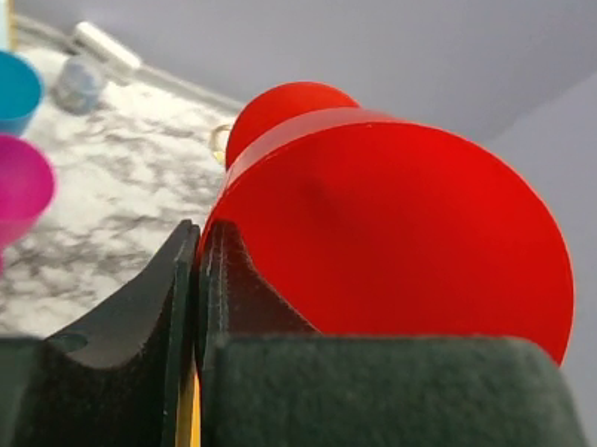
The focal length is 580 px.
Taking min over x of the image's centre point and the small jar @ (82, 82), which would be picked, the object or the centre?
the object
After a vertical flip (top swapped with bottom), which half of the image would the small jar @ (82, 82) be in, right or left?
left
